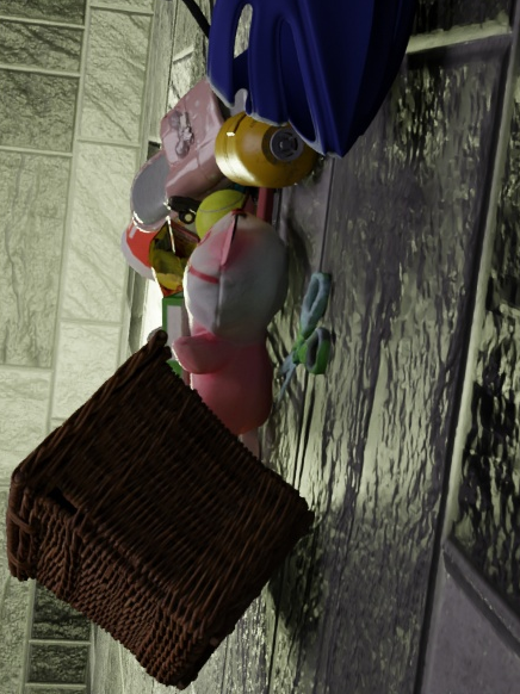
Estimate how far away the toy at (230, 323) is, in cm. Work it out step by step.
Opposite edges: (244, 210), (219, 419)
Actual span ≈ 18.2 cm
Apparent span = √((244 - 219)² + (419 - 210)²) = 210 px
Focal length ≈ 1090 px
Depth = focal length · actual span / apparent span = 1090 · 18.2 / 210 = 94.5 cm
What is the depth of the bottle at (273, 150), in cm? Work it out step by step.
Opposite edges: (214, 155), (319, 155)
Actual span ≈ 8.9 cm
Apparent span = 319 - 214 = 105 px
Depth = focal length · actual span / apparent span = 1090 · 8.9 / 105 = 92.4 cm
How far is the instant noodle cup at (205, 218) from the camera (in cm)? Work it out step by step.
Opposite edges: (136, 272), (238, 186)
Actual span ≈ 16.4 cm
Apparent span = √((238 - 136)² + (272 - 186)²) = 133 px
Depth = focal length · actual span / apparent span = 1090 · 16.4 / 133 = 134.4 cm
